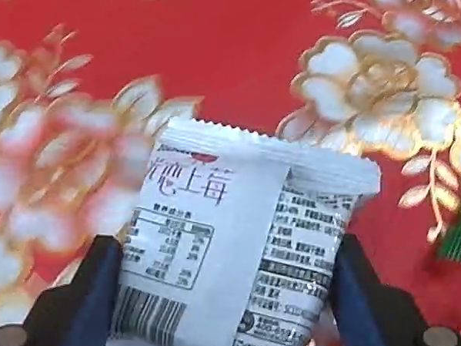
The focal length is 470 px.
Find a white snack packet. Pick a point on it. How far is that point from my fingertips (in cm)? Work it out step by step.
Where the fingertips would meet: pixel (221, 247), depth ≈ 13.1 cm
White snack packet: pixel (239, 217), depth ≈ 11.2 cm
Forward = object depth - fingertip depth = 11.2 - 13.1 = -1.9 cm
Right of the fingertips ≈ 0.4 cm
Down from the fingertips ≈ -1.2 cm
Distance = √(forward² + right² + down²) = √((-1.9)² + 0.4² + (-1.2)²) = 2.3 cm
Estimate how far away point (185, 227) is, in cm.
11.2
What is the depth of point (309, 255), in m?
0.106
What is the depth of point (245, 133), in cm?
13.0
